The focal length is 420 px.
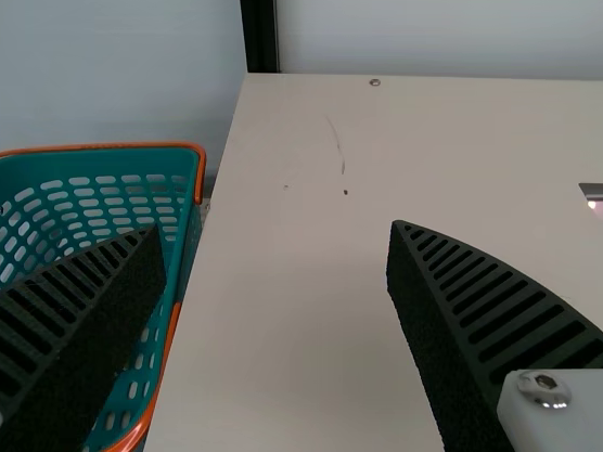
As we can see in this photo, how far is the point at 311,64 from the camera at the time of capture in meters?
0.596

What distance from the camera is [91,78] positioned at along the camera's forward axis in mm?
632

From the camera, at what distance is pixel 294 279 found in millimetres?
345

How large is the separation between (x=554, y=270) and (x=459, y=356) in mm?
322

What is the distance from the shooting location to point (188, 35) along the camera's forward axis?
22.80 inches

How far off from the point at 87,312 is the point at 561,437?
0.091 m

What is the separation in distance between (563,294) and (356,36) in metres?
0.410

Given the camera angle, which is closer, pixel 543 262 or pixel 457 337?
pixel 457 337

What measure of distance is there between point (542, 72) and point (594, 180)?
0.243m

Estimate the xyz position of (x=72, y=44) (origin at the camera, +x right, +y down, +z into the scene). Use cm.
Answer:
(-32.4, -25.6, 59.5)

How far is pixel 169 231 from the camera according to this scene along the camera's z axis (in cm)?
62.6

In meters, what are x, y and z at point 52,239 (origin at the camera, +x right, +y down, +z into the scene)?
(-0.345, 0.018, 0.583)

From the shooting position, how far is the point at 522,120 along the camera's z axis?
490 mm

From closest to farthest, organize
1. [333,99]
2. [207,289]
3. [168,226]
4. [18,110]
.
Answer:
[207,289]
[333,99]
[168,226]
[18,110]

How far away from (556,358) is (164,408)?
260 millimetres

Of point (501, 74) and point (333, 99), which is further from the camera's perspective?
point (501, 74)

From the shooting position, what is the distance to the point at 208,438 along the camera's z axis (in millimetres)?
265

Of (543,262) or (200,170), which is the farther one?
(200,170)

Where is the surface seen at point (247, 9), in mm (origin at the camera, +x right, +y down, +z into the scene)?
(-64, -258, 502)

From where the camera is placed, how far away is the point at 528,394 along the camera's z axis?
0.066m

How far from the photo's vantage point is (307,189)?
0.415 metres

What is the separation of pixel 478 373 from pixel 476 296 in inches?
0.89

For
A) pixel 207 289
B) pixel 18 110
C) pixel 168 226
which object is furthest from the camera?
pixel 18 110
